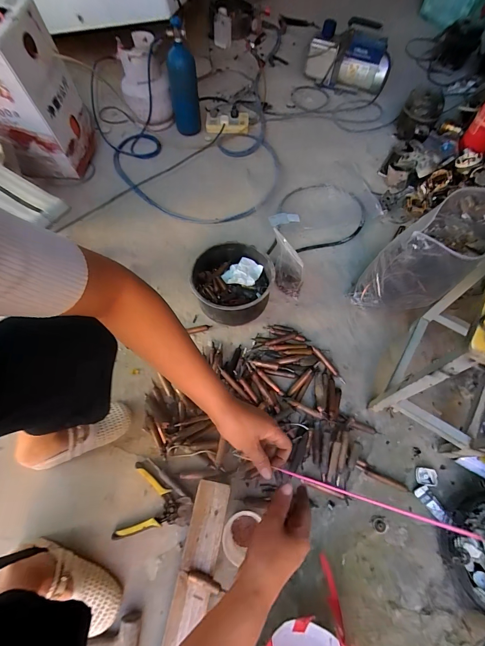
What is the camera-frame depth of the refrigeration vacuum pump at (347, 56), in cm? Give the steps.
Edges: (305, 62), (390, 62)
Actual span across the view ~ 38.9 cm
Apparent span = 390 - 305 = 85 px
Focal length ~ 300 px
Depth = focal length * actual span / apparent span = 300 * 38.9 / 85 = 137.3 cm
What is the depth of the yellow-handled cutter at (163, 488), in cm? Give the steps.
Edges: (146, 459), (146, 530)
Actual span across the view ~ 16.4 cm
Apparent span = 530 - 459 = 71 px
Depth = focal length * actual span / apparent span = 300 * 16.4 / 71 = 69.3 cm
